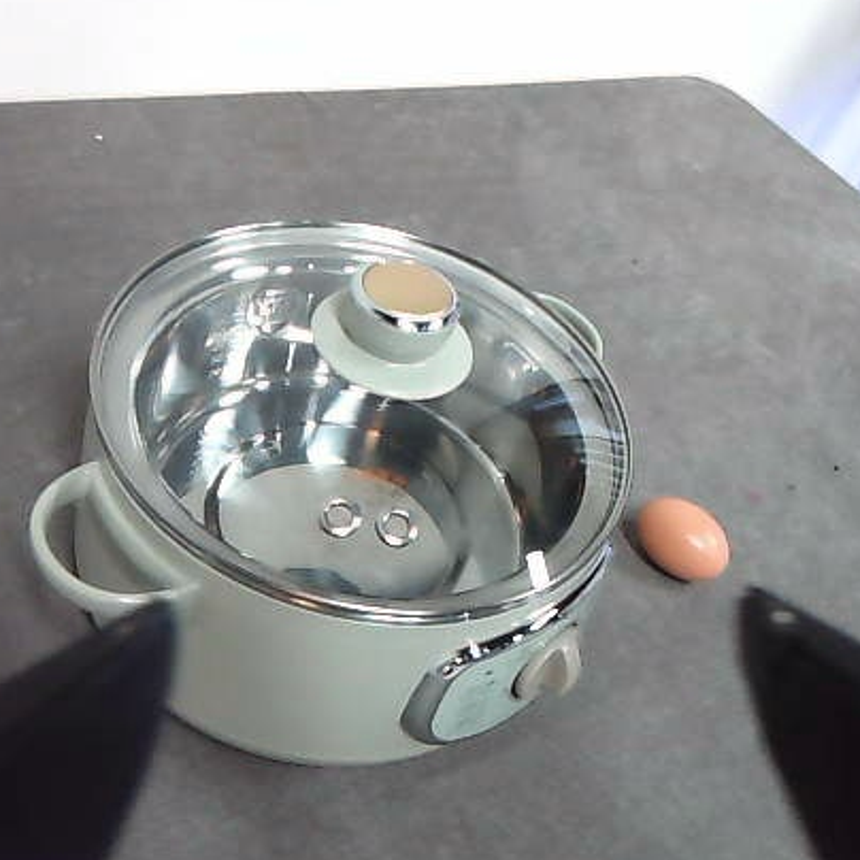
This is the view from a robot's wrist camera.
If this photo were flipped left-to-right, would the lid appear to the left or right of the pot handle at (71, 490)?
Left.
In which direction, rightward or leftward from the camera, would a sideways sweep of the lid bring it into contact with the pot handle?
Leftward.
